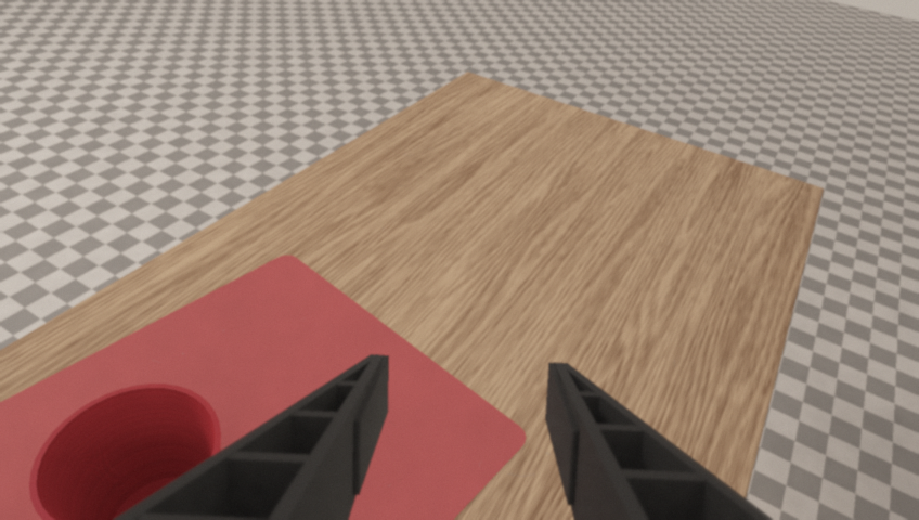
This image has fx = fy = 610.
**Question:** Next target the cup: what gripper-frame move gets the fingertips there, in mm? Just the number. Use signs: + is right and down and forward.
**Answer:** [-206, 112, 180]

**Question:** Looking down the gripper's axis, how far ahead of the tips is pixel <309, 351>, in mm? Just the number.
**Answer:** 305

**Question:** how far sideways is pixel <90, 387> from the tool tip
In mm, please. Just the number. Use signs: + is right.
**Answer:** -273

**Question:** I need the approach-axis distance from the fingertips to pixel <90, 387>. In mm, please. Just the number.
**Answer:** 257

**Question:** How far across, left or right, is pixel <309, 351> from the jaws, in mm? Just the number. Positive means right.
**Answer:** -128

**Question:** How far must the fingertips go to be at pixel <636, 315>, in mm? Just the number.
**Answer:** 414

